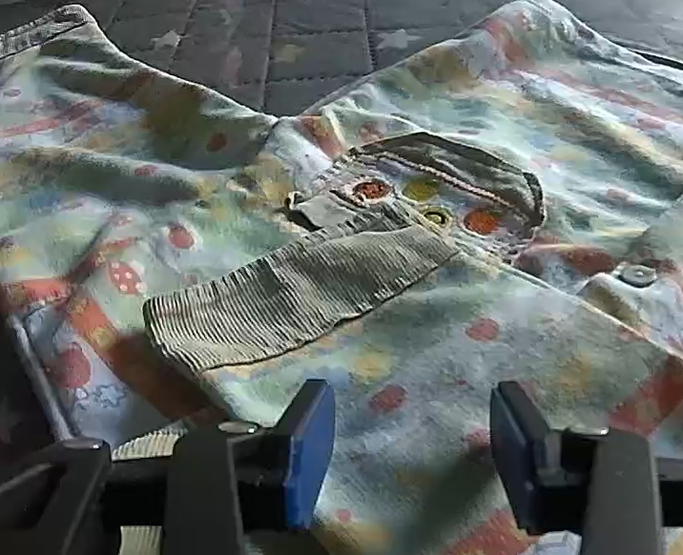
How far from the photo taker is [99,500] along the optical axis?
0.270ft

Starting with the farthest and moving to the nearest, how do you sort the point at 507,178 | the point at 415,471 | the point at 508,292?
1. the point at 507,178
2. the point at 508,292
3. the point at 415,471

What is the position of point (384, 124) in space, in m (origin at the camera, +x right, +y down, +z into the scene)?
(0.018, -0.065, 0.296)

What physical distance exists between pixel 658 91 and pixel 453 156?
0.131 metres

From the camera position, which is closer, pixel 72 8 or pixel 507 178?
pixel 507 178

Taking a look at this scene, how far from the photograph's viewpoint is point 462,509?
0.154 m

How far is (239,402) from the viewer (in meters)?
0.174

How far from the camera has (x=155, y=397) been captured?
19.0 centimetres

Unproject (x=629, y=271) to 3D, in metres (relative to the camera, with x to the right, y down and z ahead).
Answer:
(0.095, -0.001, 0.221)

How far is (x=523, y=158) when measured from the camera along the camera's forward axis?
0.274 m

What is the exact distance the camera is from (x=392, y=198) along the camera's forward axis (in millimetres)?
262

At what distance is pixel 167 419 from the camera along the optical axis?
184 millimetres

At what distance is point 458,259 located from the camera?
21.4 centimetres

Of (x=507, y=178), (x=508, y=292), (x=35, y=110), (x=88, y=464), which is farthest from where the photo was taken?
(x=35, y=110)

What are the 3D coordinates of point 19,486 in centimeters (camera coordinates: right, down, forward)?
(-4.1, 2.7, 8.1)

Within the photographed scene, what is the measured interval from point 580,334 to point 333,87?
195 mm

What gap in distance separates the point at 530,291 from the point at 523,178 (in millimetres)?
77

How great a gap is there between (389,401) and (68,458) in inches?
3.98

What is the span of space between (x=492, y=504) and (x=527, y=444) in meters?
0.063

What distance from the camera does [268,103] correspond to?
32.4 cm

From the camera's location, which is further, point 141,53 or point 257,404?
point 141,53

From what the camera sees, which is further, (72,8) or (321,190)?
(72,8)

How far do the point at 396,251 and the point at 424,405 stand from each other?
63 mm
